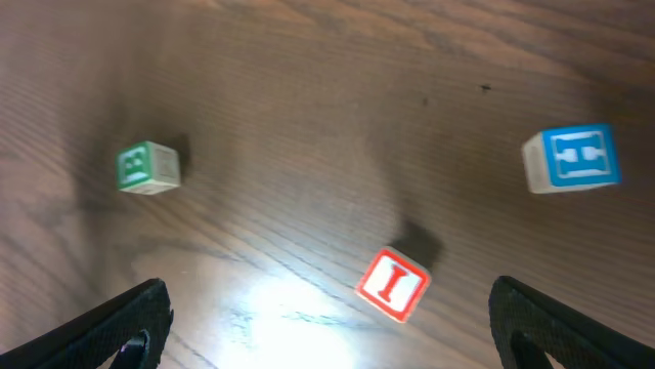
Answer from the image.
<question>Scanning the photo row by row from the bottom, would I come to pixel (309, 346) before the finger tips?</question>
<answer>yes</answer>
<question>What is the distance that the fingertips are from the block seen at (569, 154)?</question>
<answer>15.2 centimetres</answer>
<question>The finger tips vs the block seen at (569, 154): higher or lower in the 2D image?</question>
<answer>lower</answer>
